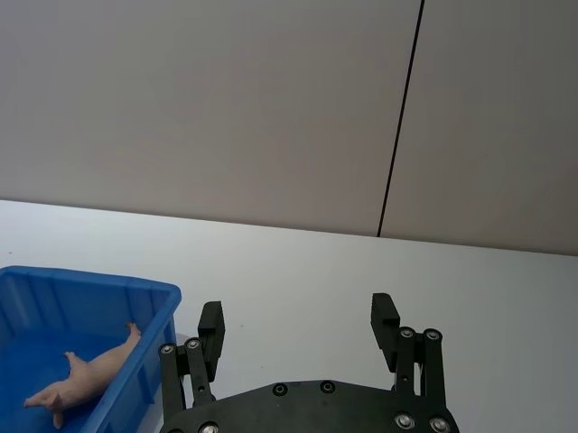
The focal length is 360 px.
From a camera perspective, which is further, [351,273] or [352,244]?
[352,244]

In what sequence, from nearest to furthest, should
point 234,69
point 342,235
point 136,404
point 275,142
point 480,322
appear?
point 136,404, point 480,322, point 234,69, point 275,142, point 342,235

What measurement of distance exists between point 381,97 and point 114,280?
38.0cm

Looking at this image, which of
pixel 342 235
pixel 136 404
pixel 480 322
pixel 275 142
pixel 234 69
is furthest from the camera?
pixel 342 235

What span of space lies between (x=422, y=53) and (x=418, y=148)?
0.120 meters

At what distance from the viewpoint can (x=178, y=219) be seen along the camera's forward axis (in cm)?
57.0

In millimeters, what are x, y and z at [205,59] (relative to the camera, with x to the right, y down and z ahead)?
(-109, -208, 469)

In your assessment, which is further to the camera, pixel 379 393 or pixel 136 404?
pixel 136 404

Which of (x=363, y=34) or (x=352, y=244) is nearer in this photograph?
(x=363, y=34)

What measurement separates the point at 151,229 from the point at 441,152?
1.423 feet

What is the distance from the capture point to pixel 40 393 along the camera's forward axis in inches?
10.66

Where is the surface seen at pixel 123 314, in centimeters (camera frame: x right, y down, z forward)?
(-15.6, 9.2, 33.4)

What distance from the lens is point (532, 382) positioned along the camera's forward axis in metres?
0.337

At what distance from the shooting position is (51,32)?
476 mm

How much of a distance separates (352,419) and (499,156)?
1.570 ft

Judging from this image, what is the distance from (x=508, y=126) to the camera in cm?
45.8

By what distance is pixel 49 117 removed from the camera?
53.1 centimetres

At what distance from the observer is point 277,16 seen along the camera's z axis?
0.436m

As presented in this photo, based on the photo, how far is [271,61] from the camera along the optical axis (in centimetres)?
46.1

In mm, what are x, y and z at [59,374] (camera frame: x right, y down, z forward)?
(-204, 141, 314)

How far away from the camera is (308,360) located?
350 millimetres

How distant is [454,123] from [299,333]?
0.334 metres

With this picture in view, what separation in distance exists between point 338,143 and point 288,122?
0.076 meters
